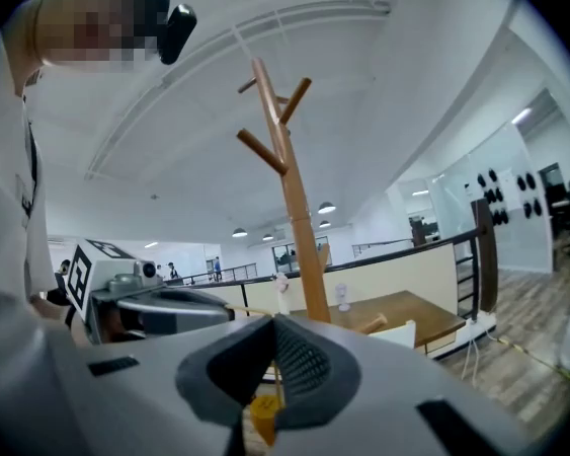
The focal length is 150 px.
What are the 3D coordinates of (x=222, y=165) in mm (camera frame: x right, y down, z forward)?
(-1437, -1462, 3270)

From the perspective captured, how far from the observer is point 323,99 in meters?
2.225

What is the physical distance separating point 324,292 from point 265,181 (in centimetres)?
434.1

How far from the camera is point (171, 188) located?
3.446m

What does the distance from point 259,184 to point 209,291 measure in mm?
3553

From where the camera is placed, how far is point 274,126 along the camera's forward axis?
25.7 cm

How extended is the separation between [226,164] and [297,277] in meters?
3.171

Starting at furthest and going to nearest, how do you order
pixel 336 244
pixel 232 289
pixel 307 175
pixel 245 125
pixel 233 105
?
pixel 336 244
pixel 307 175
pixel 245 125
pixel 233 105
pixel 232 289

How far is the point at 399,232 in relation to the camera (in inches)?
125.53

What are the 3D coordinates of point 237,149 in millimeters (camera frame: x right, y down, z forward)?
(-976, -1656, 2946)

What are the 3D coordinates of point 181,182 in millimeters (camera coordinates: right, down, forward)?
(-2623, -1190, 3386)

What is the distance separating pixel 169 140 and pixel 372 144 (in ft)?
13.009

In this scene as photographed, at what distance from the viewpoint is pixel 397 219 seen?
3.182 m

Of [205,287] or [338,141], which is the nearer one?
[205,287]

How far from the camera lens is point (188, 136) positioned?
230.7cm

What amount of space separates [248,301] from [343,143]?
150.80 inches

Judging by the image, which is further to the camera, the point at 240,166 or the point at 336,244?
the point at 336,244

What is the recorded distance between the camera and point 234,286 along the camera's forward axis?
4.191 feet

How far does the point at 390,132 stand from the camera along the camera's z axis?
2059 millimetres

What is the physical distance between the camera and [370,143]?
283.7cm

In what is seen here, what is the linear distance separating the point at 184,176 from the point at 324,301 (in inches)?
163.37

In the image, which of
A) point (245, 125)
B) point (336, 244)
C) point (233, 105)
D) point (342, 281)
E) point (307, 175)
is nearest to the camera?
point (342, 281)

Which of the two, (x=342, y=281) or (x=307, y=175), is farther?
(x=307, y=175)
